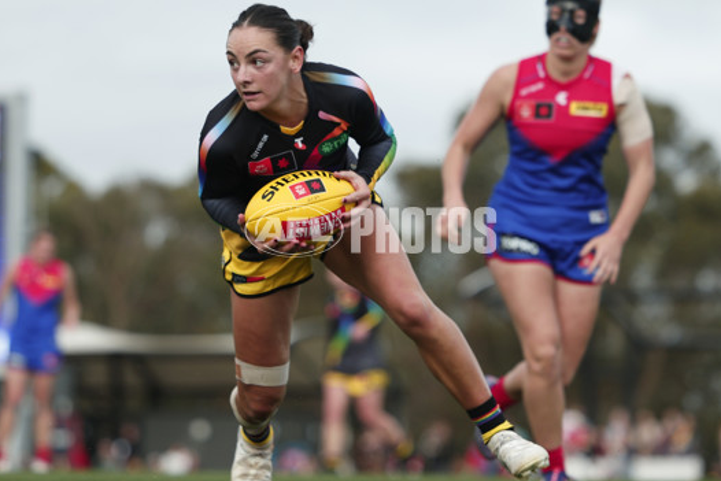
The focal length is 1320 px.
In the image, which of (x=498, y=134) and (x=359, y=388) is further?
(x=498, y=134)

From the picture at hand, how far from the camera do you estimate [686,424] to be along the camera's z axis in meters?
22.9

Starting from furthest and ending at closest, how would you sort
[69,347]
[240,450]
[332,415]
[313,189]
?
1. [69,347]
2. [332,415]
3. [240,450]
4. [313,189]

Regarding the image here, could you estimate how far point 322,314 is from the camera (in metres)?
47.7

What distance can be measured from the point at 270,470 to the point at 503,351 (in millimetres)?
36705

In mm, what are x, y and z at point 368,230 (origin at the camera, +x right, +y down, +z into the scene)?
(33, -42, 5804)

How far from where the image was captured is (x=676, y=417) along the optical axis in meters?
23.9

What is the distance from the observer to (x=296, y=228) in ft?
17.6

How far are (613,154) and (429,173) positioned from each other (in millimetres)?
8297

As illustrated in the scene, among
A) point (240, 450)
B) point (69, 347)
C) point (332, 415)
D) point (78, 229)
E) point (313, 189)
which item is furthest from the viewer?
point (78, 229)

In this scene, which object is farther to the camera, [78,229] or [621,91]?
[78,229]

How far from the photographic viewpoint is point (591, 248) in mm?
7114

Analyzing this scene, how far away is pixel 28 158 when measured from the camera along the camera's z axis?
1617 cm

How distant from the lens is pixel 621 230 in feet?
23.2

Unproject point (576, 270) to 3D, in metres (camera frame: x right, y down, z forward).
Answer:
(1.18, 0.16, 7.17)

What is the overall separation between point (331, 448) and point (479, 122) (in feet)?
23.5

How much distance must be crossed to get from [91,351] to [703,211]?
25.7 meters

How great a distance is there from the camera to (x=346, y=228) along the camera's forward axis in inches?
220

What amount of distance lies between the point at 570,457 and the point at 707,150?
32.3 metres

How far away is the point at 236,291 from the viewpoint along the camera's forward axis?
5992 mm

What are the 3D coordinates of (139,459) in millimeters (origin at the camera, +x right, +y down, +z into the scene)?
(-4704, 4661, 28129)

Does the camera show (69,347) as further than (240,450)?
Yes

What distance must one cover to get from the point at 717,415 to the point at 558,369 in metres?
37.8
